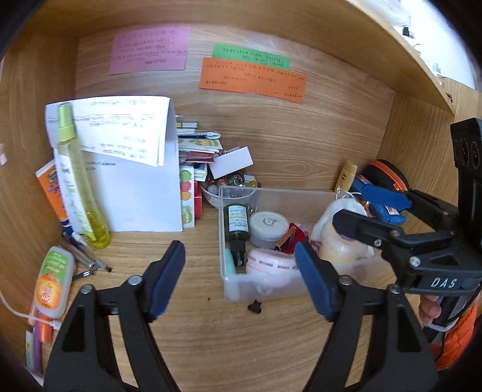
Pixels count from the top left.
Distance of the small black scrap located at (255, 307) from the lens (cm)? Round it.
The depth is 20 centimetres.
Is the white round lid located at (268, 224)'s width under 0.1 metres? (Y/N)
Y.
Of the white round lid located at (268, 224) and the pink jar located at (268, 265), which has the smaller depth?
the pink jar
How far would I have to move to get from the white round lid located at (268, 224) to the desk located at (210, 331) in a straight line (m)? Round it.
approx 0.18 metres
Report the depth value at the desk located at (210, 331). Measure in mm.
Depth: 167 millimetres.
